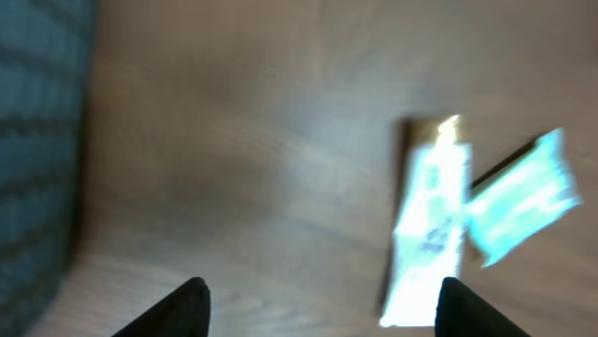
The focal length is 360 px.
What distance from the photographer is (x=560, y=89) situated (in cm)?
37.1

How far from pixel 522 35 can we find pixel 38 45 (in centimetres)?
42.3

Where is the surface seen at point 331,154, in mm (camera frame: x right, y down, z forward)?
(33, -14, 354)

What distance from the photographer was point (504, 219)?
35.2 cm

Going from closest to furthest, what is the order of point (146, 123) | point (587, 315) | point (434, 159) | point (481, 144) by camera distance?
1. point (434, 159)
2. point (146, 123)
3. point (481, 144)
4. point (587, 315)

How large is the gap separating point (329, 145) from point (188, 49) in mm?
160

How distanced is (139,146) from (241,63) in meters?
0.123

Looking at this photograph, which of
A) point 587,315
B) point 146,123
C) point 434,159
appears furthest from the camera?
point 587,315

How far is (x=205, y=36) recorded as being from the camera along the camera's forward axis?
335 mm

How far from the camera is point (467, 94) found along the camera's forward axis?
1.186 ft

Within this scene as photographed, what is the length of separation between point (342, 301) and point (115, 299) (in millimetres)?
224

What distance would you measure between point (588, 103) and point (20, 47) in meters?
0.505

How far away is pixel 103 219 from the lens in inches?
13.40

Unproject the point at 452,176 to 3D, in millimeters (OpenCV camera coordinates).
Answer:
(141, 7, 318)

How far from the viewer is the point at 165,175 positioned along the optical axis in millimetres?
342

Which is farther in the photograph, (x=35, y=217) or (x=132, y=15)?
(x=132, y=15)

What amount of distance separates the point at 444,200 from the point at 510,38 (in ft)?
0.628

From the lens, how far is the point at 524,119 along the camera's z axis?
0.370 meters

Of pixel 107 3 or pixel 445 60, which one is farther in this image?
pixel 445 60

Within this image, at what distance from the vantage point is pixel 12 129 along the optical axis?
0.208m

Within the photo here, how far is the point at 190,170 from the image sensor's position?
1.128 ft

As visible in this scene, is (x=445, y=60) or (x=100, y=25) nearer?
(x=100, y=25)

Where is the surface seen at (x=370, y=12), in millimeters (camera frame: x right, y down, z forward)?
(71, -154, 346)
